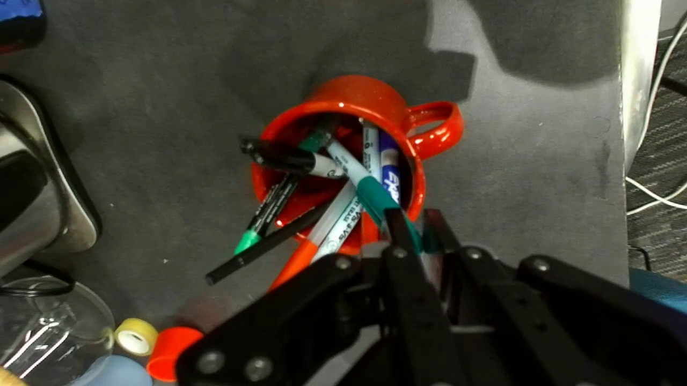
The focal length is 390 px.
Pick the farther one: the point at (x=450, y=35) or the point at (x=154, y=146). the point at (x=154, y=146)
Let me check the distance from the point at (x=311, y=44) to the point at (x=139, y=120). approx. 6.0 inches
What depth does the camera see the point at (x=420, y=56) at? approx. 9.7 inches
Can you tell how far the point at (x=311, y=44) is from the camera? approx. 10.0 inches
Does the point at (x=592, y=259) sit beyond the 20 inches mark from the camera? nope
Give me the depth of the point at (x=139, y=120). approx. 12.0 inches
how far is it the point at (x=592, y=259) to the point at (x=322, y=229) approx. 8.6 inches
